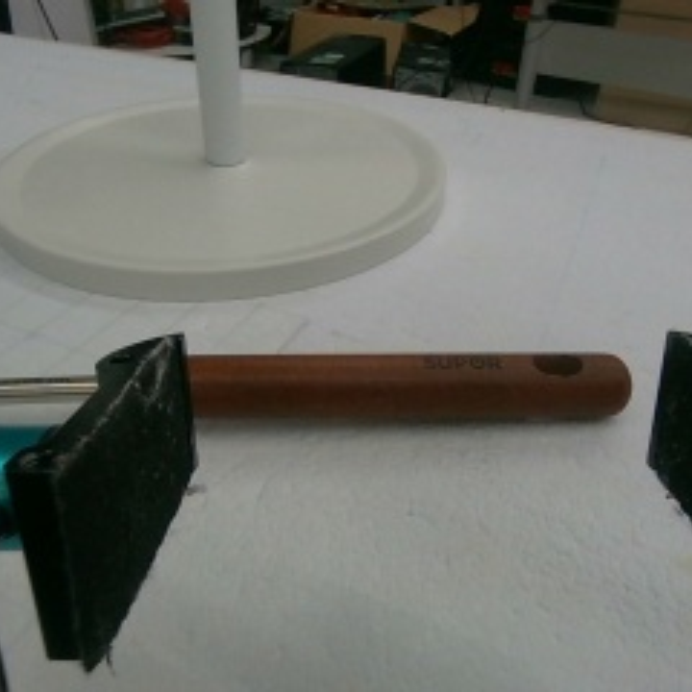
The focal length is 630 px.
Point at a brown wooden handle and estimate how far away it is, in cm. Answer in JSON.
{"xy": [448, 384], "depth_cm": 16.5}
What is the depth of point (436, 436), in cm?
17.1
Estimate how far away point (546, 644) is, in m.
0.126
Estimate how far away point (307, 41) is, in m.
2.395
